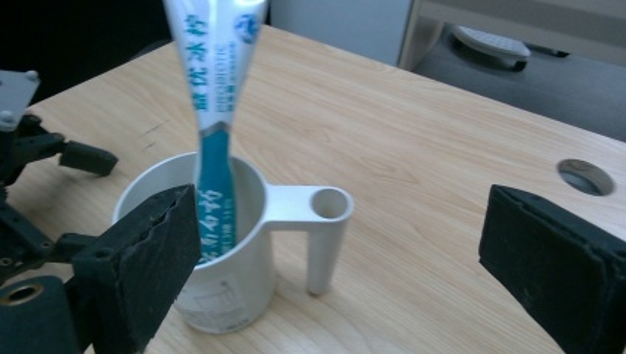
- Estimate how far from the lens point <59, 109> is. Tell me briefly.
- It's 36.9 cm away.
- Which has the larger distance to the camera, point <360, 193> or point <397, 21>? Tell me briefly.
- Point <397, 21> is deeper.
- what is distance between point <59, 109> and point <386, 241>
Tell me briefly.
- 39.1 cm or so.
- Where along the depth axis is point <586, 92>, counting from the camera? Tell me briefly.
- Close to 149.4 cm.
